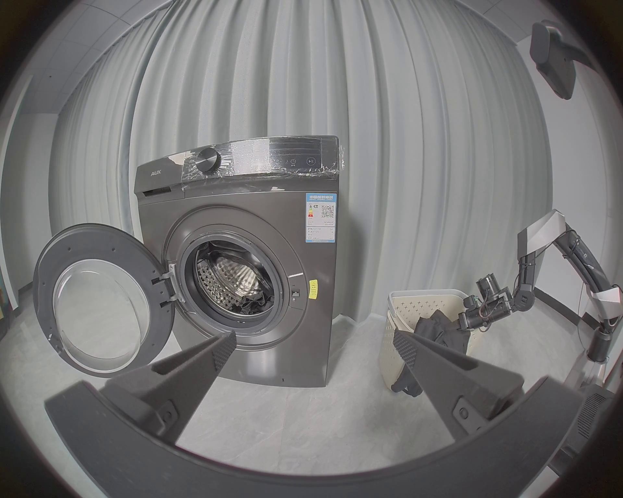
So how far away from us is point (260, 97) in this picture?
672 millimetres
So how far away from us is point (225, 115) in this picture?
699 millimetres
So how far away from us is point (461, 266) in this picture?
834 millimetres
So how far away from us is point (198, 209) in this picture?
374 millimetres
So how far away from us is point (202, 200) in this picture?
361 millimetres
So how far away from us is point (322, 345) in this picture?
479 millimetres
Distance of point (250, 172) from camera < 600 millimetres? Write 1 for yes and 0 for no.
1
